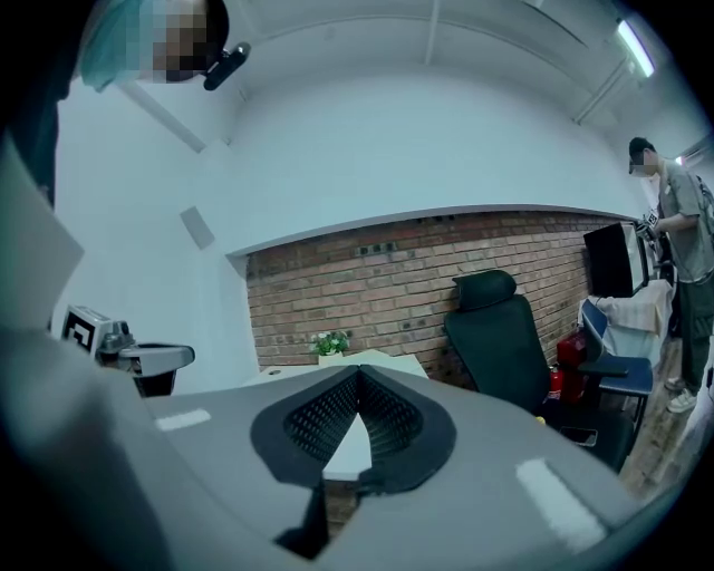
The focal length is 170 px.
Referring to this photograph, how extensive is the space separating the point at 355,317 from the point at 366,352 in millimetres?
187

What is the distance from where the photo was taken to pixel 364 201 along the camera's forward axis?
0.728 metres

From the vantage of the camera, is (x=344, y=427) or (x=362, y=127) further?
(x=362, y=127)

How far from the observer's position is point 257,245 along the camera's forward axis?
0.793m

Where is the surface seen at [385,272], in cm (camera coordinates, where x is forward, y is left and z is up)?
(84.2, -12.8, 5.4)

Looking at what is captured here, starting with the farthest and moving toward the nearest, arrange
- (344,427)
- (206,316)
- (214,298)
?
(214,298) → (206,316) → (344,427)

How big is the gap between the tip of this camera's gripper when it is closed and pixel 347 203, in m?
0.758

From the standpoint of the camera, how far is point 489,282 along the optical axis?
0.652m

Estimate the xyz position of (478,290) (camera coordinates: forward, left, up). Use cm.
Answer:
(64.0, -50.7, -3.1)

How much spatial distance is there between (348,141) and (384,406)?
43.10 inches

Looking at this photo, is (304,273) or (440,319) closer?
(440,319)

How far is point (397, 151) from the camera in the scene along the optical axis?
73.5 cm

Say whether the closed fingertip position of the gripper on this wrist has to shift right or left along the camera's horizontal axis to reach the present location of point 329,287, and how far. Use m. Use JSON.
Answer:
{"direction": "left", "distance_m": 0.150}

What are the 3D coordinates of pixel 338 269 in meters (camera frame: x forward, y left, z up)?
(0.869, 0.111, 0.073)

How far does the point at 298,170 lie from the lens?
776 millimetres

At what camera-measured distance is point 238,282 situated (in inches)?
33.94

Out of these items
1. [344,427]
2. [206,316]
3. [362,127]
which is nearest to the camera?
[344,427]

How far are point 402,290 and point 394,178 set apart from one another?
0.546 m

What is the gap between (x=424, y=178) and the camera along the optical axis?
28.00 inches

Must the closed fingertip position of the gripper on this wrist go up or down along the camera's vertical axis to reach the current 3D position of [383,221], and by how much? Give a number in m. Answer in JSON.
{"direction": "up", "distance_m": 0.351}

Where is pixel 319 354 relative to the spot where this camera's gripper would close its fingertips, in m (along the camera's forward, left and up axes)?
(0.649, 0.185, -0.284)

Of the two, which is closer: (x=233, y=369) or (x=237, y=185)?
(x=233, y=369)

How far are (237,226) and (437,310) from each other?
3.798 ft

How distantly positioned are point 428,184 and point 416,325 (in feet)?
2.258

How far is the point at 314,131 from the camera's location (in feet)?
2.605

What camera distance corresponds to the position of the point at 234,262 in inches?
33.66

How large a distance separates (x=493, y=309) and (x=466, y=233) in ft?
1.403
